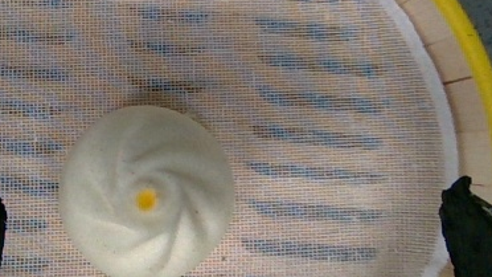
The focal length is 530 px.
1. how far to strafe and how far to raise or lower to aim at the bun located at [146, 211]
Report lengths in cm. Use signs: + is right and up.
[-1.7, -3.7]
